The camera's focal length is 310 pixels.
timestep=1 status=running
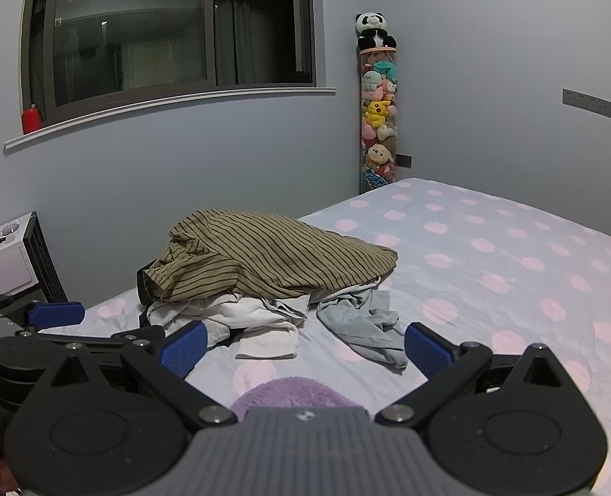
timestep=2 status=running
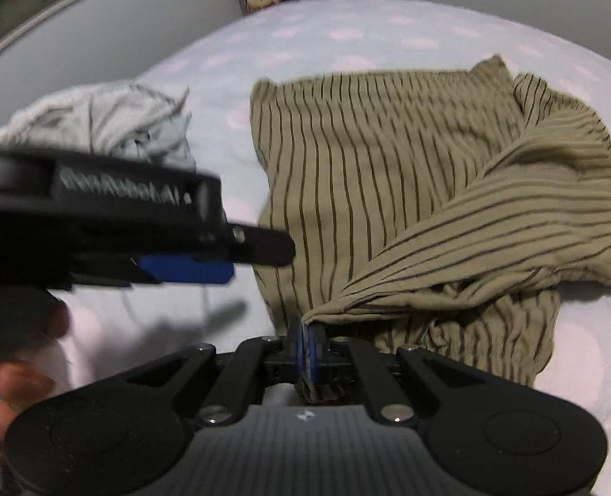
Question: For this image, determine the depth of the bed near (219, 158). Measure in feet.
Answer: It's roughly 1.0 feet from the lens.

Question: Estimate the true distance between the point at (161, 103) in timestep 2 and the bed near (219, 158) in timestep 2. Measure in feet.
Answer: The distance is about 0.6 feet.

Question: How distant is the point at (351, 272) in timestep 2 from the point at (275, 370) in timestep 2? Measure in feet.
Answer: Looks like 0.4 feet.

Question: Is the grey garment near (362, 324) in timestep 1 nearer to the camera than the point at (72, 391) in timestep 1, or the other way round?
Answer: It looks like the point at (72, 391) in timestep 1 is nearer.

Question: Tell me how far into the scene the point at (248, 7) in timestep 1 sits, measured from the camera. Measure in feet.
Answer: 5.1 feet, roughly.

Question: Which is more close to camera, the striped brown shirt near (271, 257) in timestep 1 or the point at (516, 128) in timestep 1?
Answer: The striped brown shirt near (271, 257) in timestep 1 sits closer.

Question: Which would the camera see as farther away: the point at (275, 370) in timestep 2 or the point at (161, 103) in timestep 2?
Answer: The point at (161, 103) in timestep 2, I'd say.

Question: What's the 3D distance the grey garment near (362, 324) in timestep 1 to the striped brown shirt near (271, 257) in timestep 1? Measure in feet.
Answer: Estimated: 0.4 feet.

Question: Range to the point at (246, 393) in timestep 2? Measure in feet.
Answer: Somewhere near 0.2 feet.

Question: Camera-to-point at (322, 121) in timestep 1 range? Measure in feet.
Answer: It's roughly 7.0 feet from the lens.

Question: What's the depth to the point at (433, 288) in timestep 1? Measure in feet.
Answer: About 1.4 feet from the camera.

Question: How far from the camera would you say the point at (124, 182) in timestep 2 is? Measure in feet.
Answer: Its depth is about 0.2 feet.

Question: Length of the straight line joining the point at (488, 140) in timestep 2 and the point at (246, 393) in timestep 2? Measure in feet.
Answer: Around 0.9 feet.

